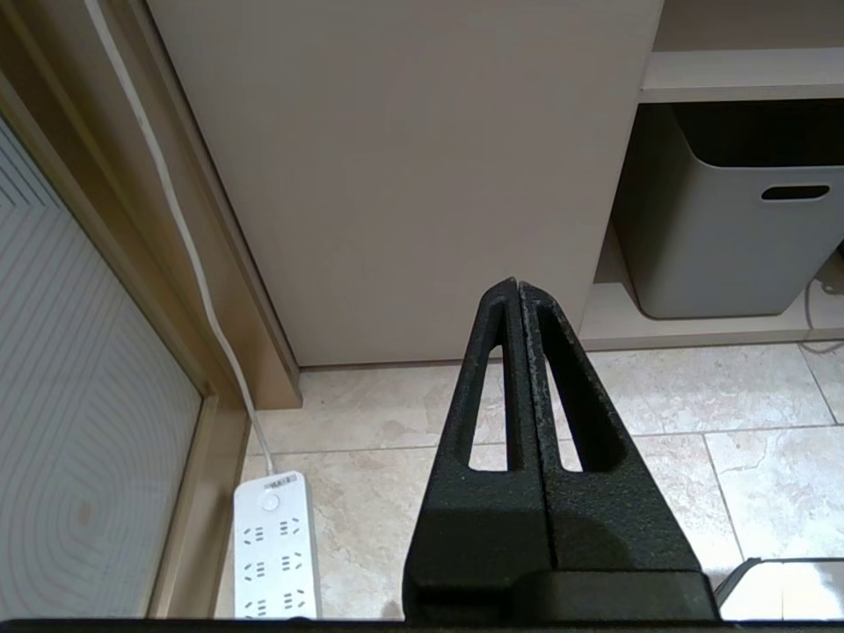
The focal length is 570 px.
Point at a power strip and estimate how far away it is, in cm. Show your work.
Pixel: (274, 534)
Edge pixels: (235, 545), (313, 545)
Size in the image = 313 - 235 = 78 px
True size ≈ 9.5 cm
Distance = focal length × true size / size in the image = 570 × 9.5 / 78 = 69.4 cm
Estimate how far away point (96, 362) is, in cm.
48.0
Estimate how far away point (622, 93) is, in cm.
51.6
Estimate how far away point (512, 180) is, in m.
0.587
